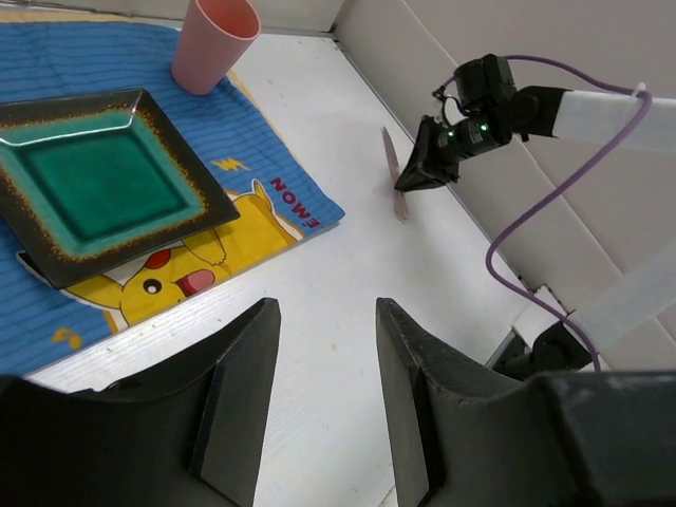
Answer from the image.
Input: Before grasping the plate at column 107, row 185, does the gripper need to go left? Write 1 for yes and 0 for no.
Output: 1
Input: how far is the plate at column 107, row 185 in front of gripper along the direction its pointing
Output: Roughly 25.0 cm.
